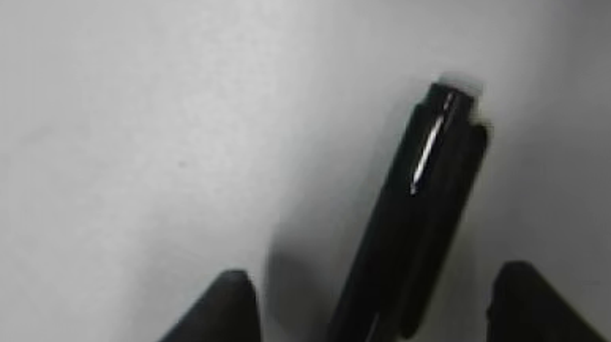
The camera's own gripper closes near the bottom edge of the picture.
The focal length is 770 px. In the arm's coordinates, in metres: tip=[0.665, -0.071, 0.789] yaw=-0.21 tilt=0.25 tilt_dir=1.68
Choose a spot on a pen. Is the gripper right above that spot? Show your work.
Pen: at (378, 292)
Where the gripper would land: (377, 320)
Offset right in the picture ≈ 0.000 m
Offset up in the picture ≈ 0.005 m
Picture right, in the arm's axes = (cos(yaw), sin(yaw)) = (cos(-0.21), sin(-0.21)) = (0.978, -0.208)
Picture up, in the arm's axes = (-sin(yaw), cos(yaw)) = (0.208, 0.978)
Move = offset right × picture right + offset up × picture up = 0.000 × (0.978, -0.208) + 0.005 × (0.208, 0.978) = (0.001, 0.005) m
Target = tip + move = (0.665, -0.071) + (0.001, 0.005) = (0.666, -0.066) m
Length of the move = √(0.001² + 0.005²) = 0.005 m
Lined up (within 0.02 m)? 0.005 < 0.02, so yes
